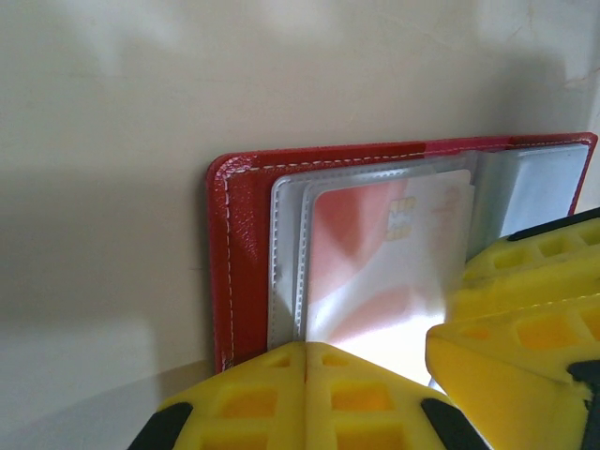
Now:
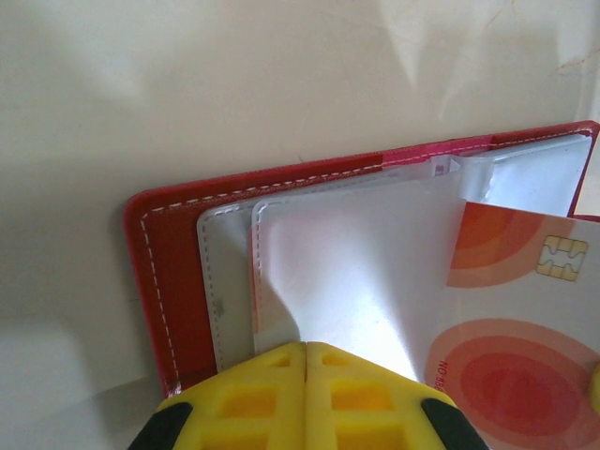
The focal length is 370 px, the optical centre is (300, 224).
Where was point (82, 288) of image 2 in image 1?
[160, 254]
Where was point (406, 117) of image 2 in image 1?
[441, 116]
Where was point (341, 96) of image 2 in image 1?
[391, 91]
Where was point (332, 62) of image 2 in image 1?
[386, 59]
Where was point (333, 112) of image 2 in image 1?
[383, 105]
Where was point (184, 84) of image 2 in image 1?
[267, 67]
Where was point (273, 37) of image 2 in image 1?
[341, 33]
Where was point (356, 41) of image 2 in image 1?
[406, 43]
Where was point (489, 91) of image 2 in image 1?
[509, 98]
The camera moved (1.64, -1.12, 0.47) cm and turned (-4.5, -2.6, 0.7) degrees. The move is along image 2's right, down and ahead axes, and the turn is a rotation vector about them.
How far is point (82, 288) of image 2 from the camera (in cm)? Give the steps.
In image 1: (160, 254)
Lens distortion: small
Corrected for the turn = (160, 254) rotated by (4.5, 2.6, -0.7) degrees = (180, 226)
Parallax in x = 180 − 82 = 98 px
Pixels from centre = 180 − 300 = -120 px
Depth = (focal length × move right − pixels from centre × move ahead) ÷ parallax = (370 × 1.64 − (-120) × 0.47) ÷ 98 = (606.8 − (-56.4)) ÷ 98 = 663.2 ÷ 98 = 6.8 cm
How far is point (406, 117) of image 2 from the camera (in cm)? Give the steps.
In image 1: (441, 116)
Lens distortion: small
Corrected for the turn = (441, 116) rotated by (4.5, 2.6, -0.7) degrees = (463, 79)
Parallax in x = 463 − 406 = 57 px
Pixels from centre = 463 − 300 = 163 px
Depth = (focal length × move right − pixels from centre × move ahead) ÷ parallax = (370 × 1.64 − 163 × 0.47) ÷ 57 = (606.8 − 76.61) ÷ 57 = 530.19 ÷ 57 = 9.3 cm
